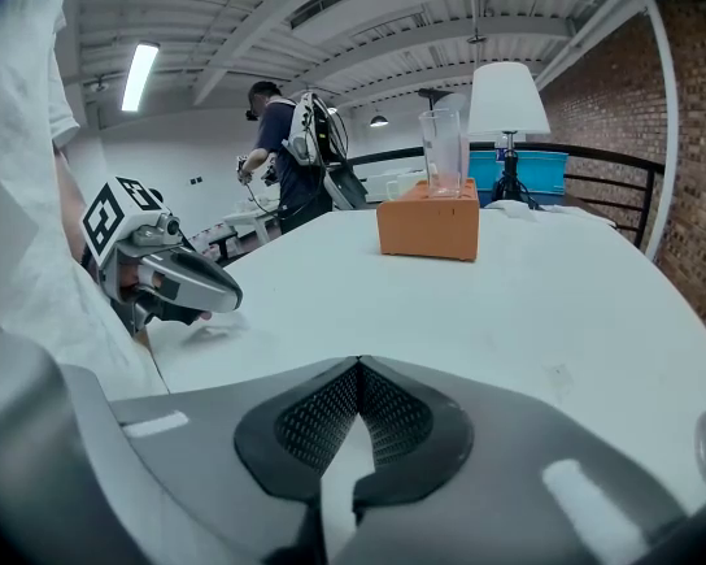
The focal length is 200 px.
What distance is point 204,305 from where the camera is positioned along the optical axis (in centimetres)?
17.1

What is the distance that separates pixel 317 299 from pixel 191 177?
12.521ft

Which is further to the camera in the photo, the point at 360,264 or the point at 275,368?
the point at 360,264

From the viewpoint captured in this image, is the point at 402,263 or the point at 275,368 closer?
the point at 275,368

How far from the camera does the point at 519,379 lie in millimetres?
110

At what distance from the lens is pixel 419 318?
0.607 feet

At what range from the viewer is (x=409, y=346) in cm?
16.2

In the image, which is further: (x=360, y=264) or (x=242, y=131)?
(x=242, y=131)

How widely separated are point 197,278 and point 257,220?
1151 mm

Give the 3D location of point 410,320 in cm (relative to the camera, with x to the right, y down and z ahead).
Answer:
(5.6, 3.7, 18.7)

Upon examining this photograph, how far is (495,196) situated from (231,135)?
4279 millimetres

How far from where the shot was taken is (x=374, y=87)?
325.1 cm

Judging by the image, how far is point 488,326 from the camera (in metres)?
0.15

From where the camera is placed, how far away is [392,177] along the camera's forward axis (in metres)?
0.63

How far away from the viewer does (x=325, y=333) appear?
19.6 centimetres

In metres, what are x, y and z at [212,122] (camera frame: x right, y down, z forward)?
(-2.521, -2.736, 2.363)

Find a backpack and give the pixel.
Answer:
[313,133]

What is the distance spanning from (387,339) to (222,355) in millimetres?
176
